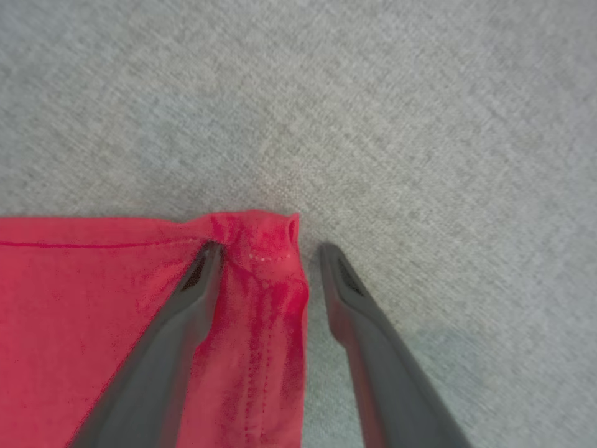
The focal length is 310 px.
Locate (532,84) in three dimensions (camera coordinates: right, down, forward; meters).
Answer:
(0.079, -0.048, 0.112)

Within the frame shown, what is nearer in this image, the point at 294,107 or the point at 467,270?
the point at 294,107

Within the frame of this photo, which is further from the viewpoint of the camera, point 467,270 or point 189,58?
point 467,270

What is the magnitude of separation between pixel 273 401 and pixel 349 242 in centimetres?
6.1

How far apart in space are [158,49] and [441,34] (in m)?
0.087

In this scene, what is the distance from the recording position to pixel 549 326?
12.9cm

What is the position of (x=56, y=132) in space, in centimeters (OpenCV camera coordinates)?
(-6.9, -2.6, 7.9)

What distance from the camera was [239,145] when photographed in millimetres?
91

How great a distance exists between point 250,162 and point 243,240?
2.4 cm

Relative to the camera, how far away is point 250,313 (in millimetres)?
101

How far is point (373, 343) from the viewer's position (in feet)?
0.242

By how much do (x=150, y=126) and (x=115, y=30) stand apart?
0.090ft

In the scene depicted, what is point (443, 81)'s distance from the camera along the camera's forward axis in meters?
0.103

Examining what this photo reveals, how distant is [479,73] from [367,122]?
0.139 ft

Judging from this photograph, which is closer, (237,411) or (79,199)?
(79,199)

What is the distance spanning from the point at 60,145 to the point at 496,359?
0.168m

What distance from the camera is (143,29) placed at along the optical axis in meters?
0.080

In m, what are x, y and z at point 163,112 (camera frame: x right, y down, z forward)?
(-0.039, -0.032, 0.084)

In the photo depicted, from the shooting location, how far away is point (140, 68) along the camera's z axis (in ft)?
0.266

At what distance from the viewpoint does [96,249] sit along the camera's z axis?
87mm

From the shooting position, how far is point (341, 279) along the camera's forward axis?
0.295 feet
